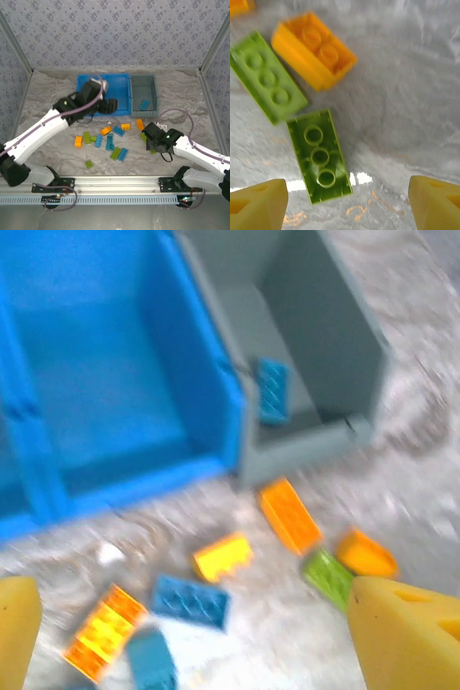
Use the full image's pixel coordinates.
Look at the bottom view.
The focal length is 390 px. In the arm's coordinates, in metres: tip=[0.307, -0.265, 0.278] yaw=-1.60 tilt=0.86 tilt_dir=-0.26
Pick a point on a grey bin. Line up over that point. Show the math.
Grey bin: pixel (332, 342)
Spot straight below the gripper: (118, 605)
Offset right in the image ~ 0.189 m
Offset up in the image ~ 0.242 m
Image right, in the arm's axes = (cos(yaw), sin(yaw)) = (cos(-1.60), sin(-1.60)) = (-0.029, -1.000)
Image up, in the arm's axes = (-sin(yaw), cos(yaw)) = (1.000, -0.029)
Move = offset right * image right + offset up * image up = 0.189 * (-0.029, -1.000) + 0.242 * (1.000, -0.029) = (0.237, -0.196) m
New position = tip + move = (0.307, -0.265) + (0.237, -0.196) = (0.544, -0.461) m
Distance to move = sqrt(0.237**2 + (-0.196)**2) = 0.308 m
Lined up already (within 0.02 m)? 0.308 >= 0.02, so no
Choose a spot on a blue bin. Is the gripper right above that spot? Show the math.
Blue bin: pixel (14, 412)
Spot straight below the gripper: (118, 605)
Offset right in the image ~ -0.080 m
Offset up in the image ~ 0.114 m
Image right, in the arm's axes = (cos(yaw), sin(yaw)) = (cos(-1.60), sin(-1.60)) = (-0.029, -1.000)
Image up, in the arm's axes = (-sin(yaw), cos(yaw)) = (1.000, -0.029)
Move = offset right * image right + offset up * image up = -0.080 * (-0.029, -1.000) + 0.114 * (1.000, -0.029) = (0.116, 0.077) m
New position = tip + move = (0.307, -0.265) + (0.116, 0.077) = (0.423, -0.188) m
Distance to move = sqrt(0.116**2 + 0.077**2) = 0.139 m
Lined up (within 0.02 m)? 0.139 >= 0.02, so no
